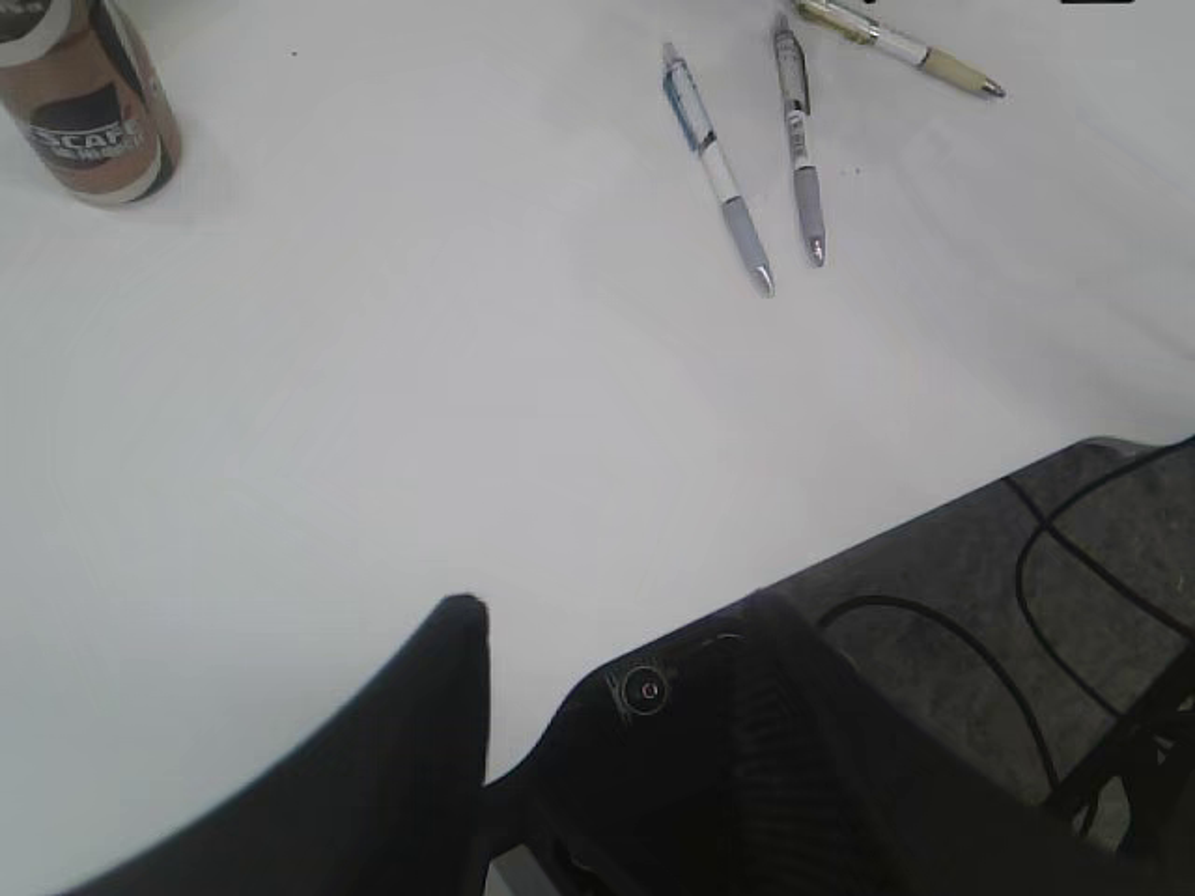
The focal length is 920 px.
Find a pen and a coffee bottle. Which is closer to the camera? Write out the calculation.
Pen: at (682, 94), depth ≈ 48.5 cm
Coffee bottle: at (81, 92), depth ≈ 33.7 cm
Depths: 33.7 < 48.5
Closer: coffee bottle
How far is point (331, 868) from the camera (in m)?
0.064
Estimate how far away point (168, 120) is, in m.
0.399
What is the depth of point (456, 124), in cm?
46.0
